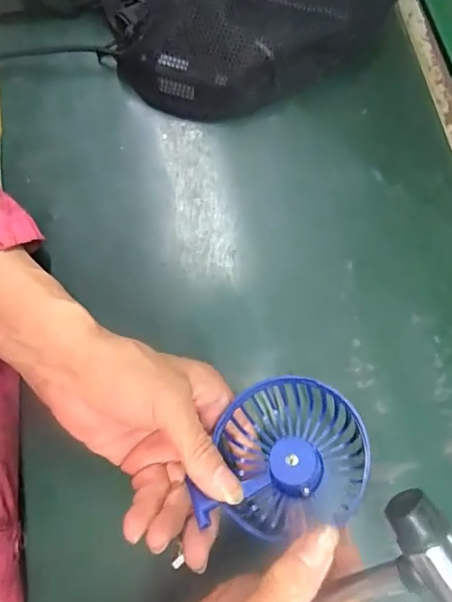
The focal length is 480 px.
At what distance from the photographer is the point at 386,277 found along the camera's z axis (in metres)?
0.391

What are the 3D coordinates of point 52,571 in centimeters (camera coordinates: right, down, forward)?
(-11.7, 17.6, 34.8)

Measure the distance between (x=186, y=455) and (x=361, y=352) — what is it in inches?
6.79

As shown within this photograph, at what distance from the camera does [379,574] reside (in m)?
0.244

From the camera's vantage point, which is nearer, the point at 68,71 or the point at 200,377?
the point at 200,377

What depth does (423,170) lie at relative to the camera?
39.7 cm

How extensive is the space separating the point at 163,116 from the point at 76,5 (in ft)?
0.467

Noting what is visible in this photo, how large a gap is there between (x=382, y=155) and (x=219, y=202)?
0.144 meters

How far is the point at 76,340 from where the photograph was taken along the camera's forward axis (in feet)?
0.917

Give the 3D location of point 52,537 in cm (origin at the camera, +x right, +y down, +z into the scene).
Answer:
(-12.0, 15.7, 35.3)

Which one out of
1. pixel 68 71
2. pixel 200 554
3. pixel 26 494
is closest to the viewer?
pixel 200 554

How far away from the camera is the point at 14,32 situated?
1.426 ft

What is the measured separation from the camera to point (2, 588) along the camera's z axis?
0.301 meters

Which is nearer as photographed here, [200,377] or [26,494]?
[200,377]

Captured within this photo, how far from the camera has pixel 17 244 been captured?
320 millimetres

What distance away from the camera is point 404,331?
37.6 centimetres

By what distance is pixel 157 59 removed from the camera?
1.271 feet

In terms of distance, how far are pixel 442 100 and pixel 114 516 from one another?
442 millimetres

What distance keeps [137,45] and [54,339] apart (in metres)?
0.267

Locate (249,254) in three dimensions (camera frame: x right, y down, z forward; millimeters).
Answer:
(20, -44, 399)

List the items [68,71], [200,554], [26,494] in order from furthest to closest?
[68,71], [26,494], [200,554]

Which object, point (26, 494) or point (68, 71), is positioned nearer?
point (26, 494)

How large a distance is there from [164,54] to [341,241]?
0.712 ft
